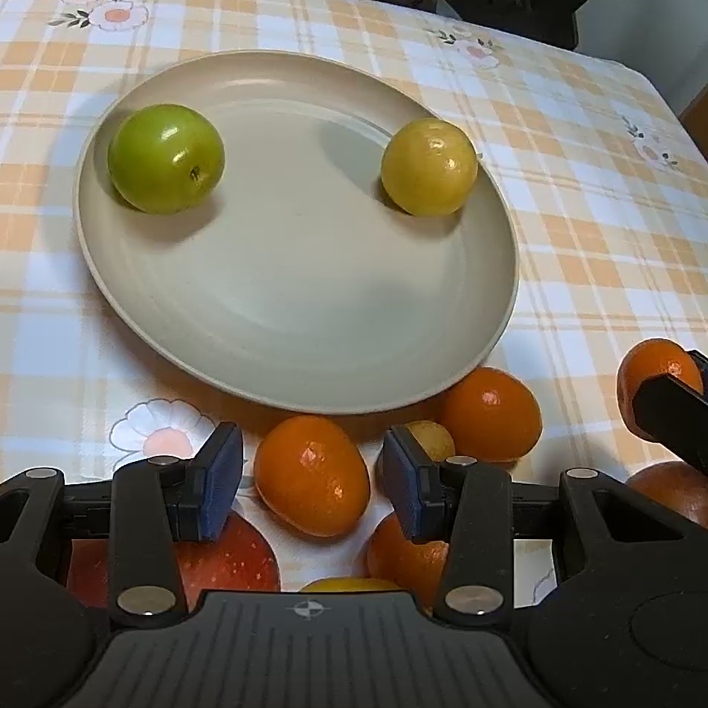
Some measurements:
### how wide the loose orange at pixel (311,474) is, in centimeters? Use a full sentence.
A gripper closing on the loose orange at pixel (311,474) needs an opening of about 3.3 centimeters.

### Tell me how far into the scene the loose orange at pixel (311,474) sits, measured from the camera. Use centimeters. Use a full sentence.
In camera coordinates, the loose orange at pixel (311,474) has a depth of 15.5 centimeters.

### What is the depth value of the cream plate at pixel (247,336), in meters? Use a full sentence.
In this image, the depth of the cream plate at pixel (247,336) is roughly 0.215 meters.

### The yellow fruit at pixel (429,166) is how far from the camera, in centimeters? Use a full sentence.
In camera coordinates, the yellow fruit at pixel (429,166) has a depth of 24.3 centimeters.

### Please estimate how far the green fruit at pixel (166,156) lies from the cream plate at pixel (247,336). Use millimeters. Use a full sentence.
Going straight from the green fruit at pixel (166,156) to the cream plate at pixel (247,336) covers 76 millimeters.

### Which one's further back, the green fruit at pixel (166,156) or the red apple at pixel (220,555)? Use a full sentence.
Between the green fruit at pixel (166,156) and the red apple at pixel (220,555), the more distant from the lens is the green fruit.

